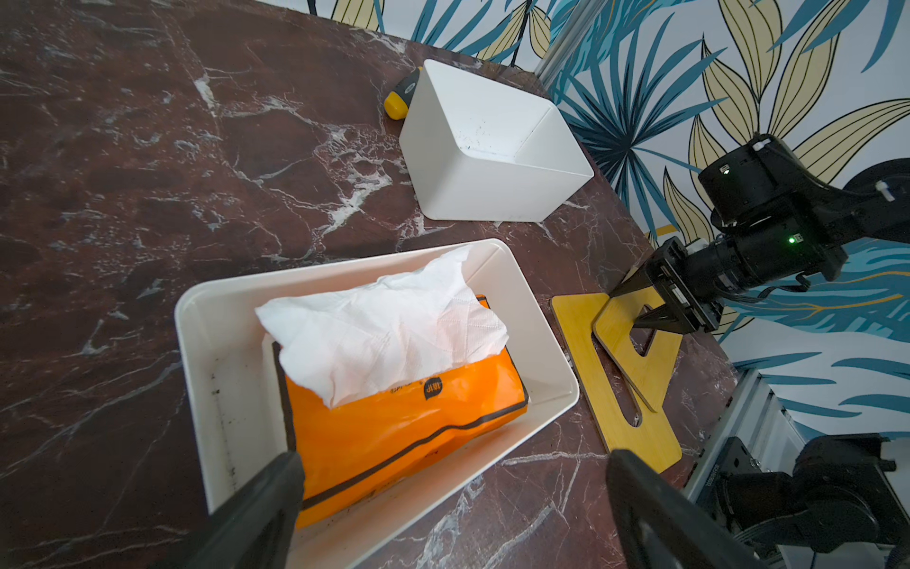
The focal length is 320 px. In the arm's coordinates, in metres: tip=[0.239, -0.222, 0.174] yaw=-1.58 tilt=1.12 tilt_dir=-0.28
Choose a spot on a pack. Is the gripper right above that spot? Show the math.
Pack: at (394, 433)
Going straight down, the gripper lands at: (369, 481)
Error right in the picture ≈ 0.008 m
Error up in the picture ≈ 0.020 m
Picture right, in the arm's axes = (cos(yaw), sin(yaw)) = (cos(-1.58), sin(-1.58)) = (-0.009, -1.000)
Picture up, in the arm's axes = (-sin(yaw), cos(yaw)) = (1.000, -0.009)
Move = error right × picture right + error up × picture up = 0.008 × (-0.009, -1.000) + 0.020 × (1.000, -0.009) = (0.020, -0.008) m
Target = tip + move = (0.239, -0.222) + (0.020, -0.008) = (0.259, -0.230) m
Distance to move = √(0.020² + (-0.008)²) = 0.022 m
Lined up (within 0.02 m)? 0.022 ≥ 0.02, so no
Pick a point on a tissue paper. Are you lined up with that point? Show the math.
Tissue paper: at (383, 334)
Going straight down, the gripper lands at: (369, 481)
Error right in the picture ≈ -0.007 m (measured parallel to the ground, though from here the point appears right of the landing spot)
Error up in the picture ≈ 0.065 m
Picture right, in the arm's axes = (cos(yaw), sin(yaw)) = (cos(-1.58), sin(-1.58)) = (-0.009, -1.000)
Picture up, in the arm's axes = (-sin(yaw), cos(yaw)) = (1.000, -0.009)
Move = error right × picture right + error up × picture up = -0.007 × (-0.009, -1.000) + 0.065 × (1.000, -0.009) = (0.065, 0.006) m
Target = tip + move = (0.239, -0.222) + (0.065, 0.006) = (0.304, -0.216) m
Distance to move = √(0.065² + 0.006²) = 0.065 m
Lined up (within 0.02 m)? 0.065 ≥ 0.02, so no
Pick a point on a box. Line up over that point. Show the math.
Box: at (232, 394)
Going straight down, the gripper lands at: (369, 481)
Error right in the picture ≈ -0.076 m
Error up in the picture ≈ 0.049 m
Picture right, in the arm's axes = (cos(yaw), sin(yaw)) = (cos(-1.58), sin(-1.58)) = (-0.009, -1.000)
Picture up, in the arm's axes = (-sin(yaw), cos(yaw)) = (1.000, -0.009)
Move = error right × picture right + error up × picture up = -0.076 × (-0.009, -1.000) + 0.049 × (1.000, -0.009) = (0.050, 0.076) m
Target = tip + move = (0.239, -0.222) + (0.050, 0.076) = (0.289, -0.146) m
Distance to move = √(0.050² + 0.076²) = 0.091 m
Lined up already (within 0.02 m)? 0.091 ≥ 0.02, so no
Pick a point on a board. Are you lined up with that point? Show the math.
Board: at (636, 374)
Going straight down, the gripper lands at: (369, 481)
Error right in the picture ≈ 0.354 m
Error up in the picture ≈ 0.124 m
Picture right, in the arm's axes = (cos(yaw), sin(yaw)) = (cos(-1.58), sin(-1.58)) = (-0.009, -1.000)
Picture up, in the arm's axes = (-sin(yaw), cos(yaw)) = (1.000, -0.009)
Move = error right × picture right + error up × picture up = 0.354 × (-0.009, -1.000) + 0.124 × (1.000, -0.009) = (0.121, -0.355) m
Target = tip + move = (0.239, -0.222) + (0.121, -0.355) = (0.360, -0.577) m
Distance to move = √(0.121² + (-0.355)²) = 0.375 m
Lined up (within 0.02 m)? 0.375 ≥ 0.02, so no
